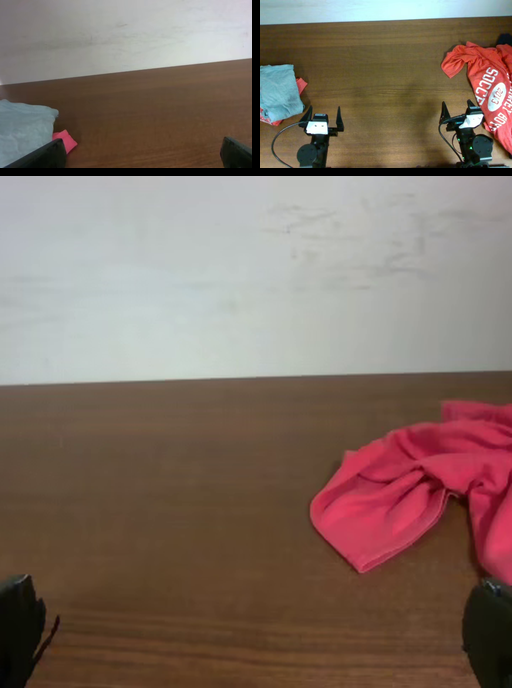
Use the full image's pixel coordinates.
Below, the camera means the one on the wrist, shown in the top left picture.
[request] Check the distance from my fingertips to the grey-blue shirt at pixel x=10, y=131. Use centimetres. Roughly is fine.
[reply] The gap is 29 centimetres.
